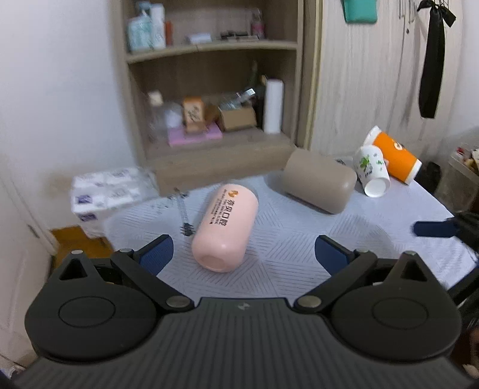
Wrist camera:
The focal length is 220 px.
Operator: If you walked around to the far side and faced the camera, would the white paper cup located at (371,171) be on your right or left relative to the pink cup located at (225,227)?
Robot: left
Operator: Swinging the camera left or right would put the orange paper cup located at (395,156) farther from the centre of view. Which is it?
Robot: left
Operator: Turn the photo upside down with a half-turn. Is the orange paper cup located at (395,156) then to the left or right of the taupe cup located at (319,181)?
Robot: left
